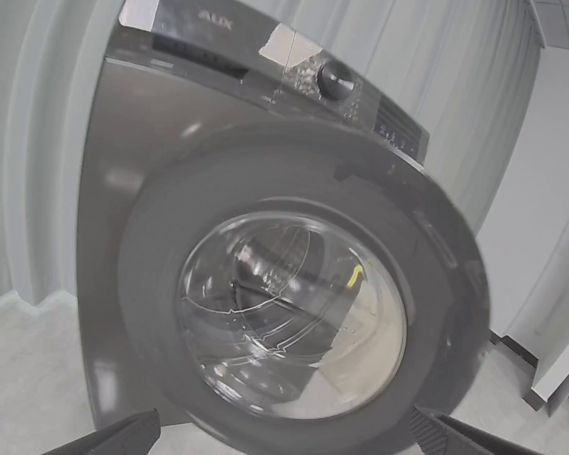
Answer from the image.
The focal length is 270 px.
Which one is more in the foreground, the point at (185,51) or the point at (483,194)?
the point at (185,51)
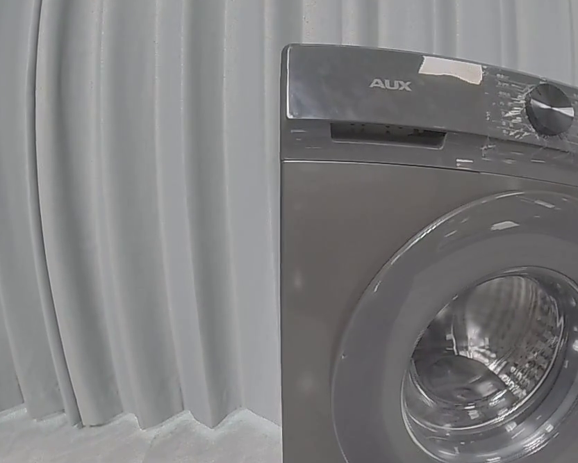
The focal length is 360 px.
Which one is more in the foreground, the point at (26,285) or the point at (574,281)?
the point at (574,281)
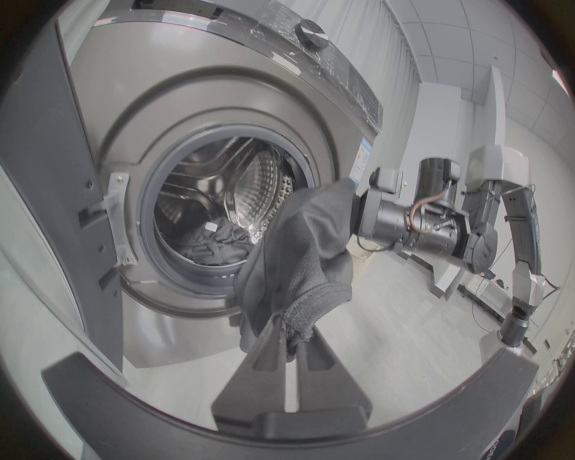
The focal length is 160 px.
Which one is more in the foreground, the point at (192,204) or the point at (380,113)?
the point at (380,113)
